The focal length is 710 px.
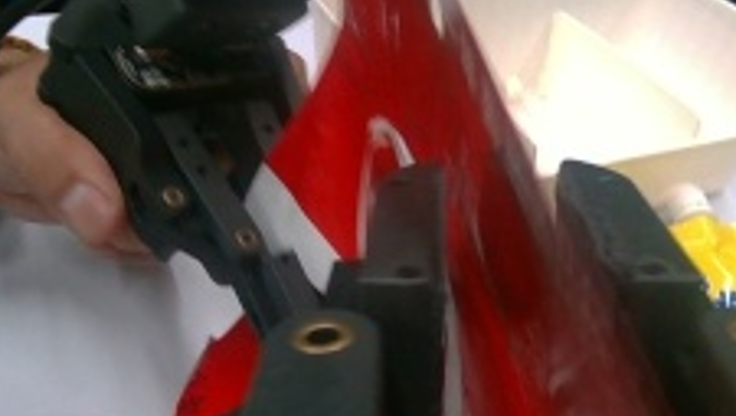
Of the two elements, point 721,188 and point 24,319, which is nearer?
point 24,319

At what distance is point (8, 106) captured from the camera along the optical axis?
0.785 ft

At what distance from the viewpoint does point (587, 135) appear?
0.42 m

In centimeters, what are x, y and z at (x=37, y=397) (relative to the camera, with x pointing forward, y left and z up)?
(26.7, 11.5, -6.6)

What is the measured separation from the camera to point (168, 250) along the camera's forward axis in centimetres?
21.5

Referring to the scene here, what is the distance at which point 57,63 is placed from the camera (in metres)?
0.21

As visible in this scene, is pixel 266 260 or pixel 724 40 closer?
pixel 266 260

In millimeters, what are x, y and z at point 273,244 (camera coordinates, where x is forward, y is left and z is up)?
(199, 25, -10)

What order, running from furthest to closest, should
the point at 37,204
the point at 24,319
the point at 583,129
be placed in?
the point at 583,129 > the point at 24,319 > the point at 37,204

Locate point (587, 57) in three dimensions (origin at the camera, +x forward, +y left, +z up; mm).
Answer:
(415, -133, 91)

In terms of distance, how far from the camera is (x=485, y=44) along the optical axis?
1.412 ft

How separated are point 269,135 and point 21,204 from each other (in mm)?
103

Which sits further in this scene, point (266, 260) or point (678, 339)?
point (266, 260)

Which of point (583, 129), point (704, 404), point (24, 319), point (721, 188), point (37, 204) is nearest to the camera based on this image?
point (704, 404)

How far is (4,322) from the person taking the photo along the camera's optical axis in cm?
29.1

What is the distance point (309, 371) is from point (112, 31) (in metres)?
0.17

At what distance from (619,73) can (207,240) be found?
11.12 inches

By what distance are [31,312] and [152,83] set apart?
13.8 cm

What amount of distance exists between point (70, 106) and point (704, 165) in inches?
11.66

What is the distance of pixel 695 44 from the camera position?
1.321ft

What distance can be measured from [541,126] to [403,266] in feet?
1.21

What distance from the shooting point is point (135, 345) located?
28.7cm

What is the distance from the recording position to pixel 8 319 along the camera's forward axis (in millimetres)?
292
